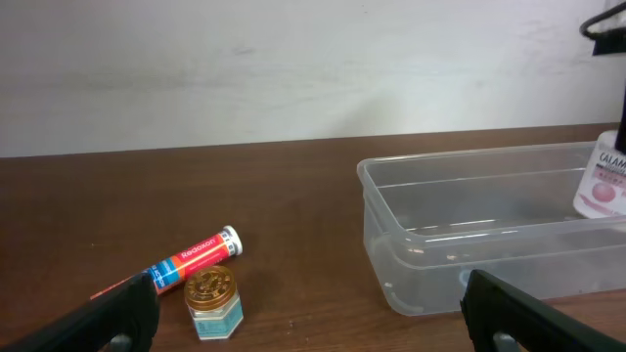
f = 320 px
To shift a digital zoom from framing the small gold-lidded jar at (211, 296) to framing the bottle at (601, 194), which horizontal direction must the view pan in the image, right or left?

right

Counting items across the picture from one side, which side, left or right, should you count from for the bottle at (601, 194) to be counted after the small gold-lidded jar at (211, 296)?

left

